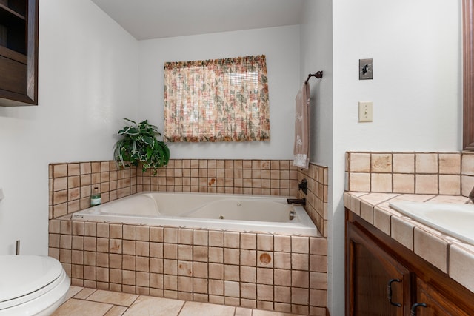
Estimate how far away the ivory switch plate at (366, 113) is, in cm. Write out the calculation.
Edge pixels: (365, 101), (365, 122)
Physical span ≈ 11.6 cm
Span in the image = 122 − 101 = 21 px
Focal length ≈ 220 px
Depth = focal length × physical span ÷ span in the image = 220 × 11.6 ÷ 21 = 121.5 cm
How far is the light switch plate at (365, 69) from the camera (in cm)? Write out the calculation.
Edge pixels: (365, 58), (365, 79)
Physical span ≈ 11.6 cm
Span in the image = 79 − 58 = 21 px
Depth = focal length × physical span ÷ span in the image = 220 × 11.6 ÷ 21 = 121.5 cm
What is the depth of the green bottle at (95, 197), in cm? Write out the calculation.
Edge pixels: (95, 186), (95, 205)
Physical span ≈ 17.5 cm
Span in the image = 205 − 186 = 19 px
Depth = focal length × physical span ÷ span in the image = 220 × 17.5 ÷ 19 = 202.6 cm
